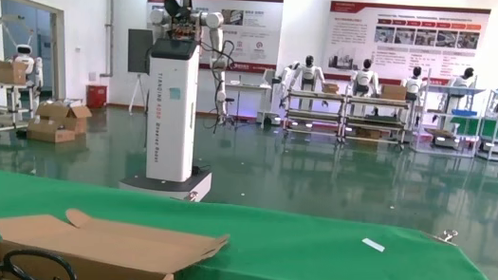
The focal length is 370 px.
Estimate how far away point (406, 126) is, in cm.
574.8
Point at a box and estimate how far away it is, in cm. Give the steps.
Position in the image: (392, 92)
Edge pixels: (381, 91), (406, 94)
Span in pixels = √((406 - 381)² + (94 - 91)²) = 25 px
True span ≈ 38.0 cm
Depth = focal length · true span / span in pixels = 370 · 38.0 / 25 = 562.4 cm
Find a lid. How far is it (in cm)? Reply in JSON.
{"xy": [140, 248], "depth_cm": 56.9}
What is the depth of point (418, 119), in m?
5.787
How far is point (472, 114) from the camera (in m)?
5.426
